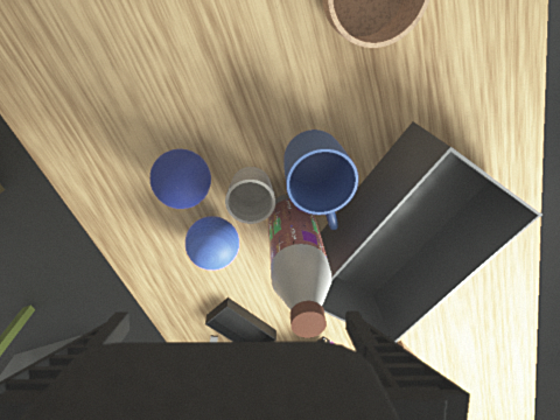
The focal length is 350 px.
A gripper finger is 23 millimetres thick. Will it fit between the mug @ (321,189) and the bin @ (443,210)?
no
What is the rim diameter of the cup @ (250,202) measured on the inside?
50 millimetres
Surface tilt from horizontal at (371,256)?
0 deg
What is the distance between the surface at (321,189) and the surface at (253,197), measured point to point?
85 millimetres
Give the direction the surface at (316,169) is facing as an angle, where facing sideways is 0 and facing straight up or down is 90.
90 deg
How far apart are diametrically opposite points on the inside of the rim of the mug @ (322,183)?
68 millimetres
